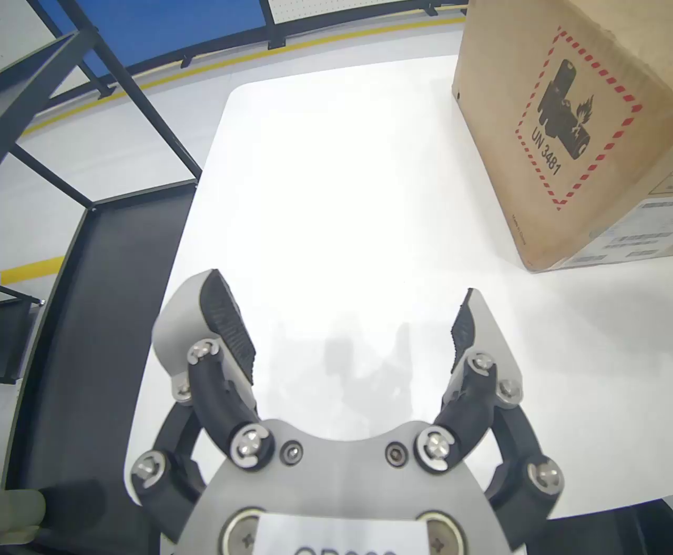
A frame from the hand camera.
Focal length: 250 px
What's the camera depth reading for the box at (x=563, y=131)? Roughly 162 mm.
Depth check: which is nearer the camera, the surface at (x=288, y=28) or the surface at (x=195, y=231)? The surface at (x=195, y=231).
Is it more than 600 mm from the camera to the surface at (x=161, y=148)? Yes.
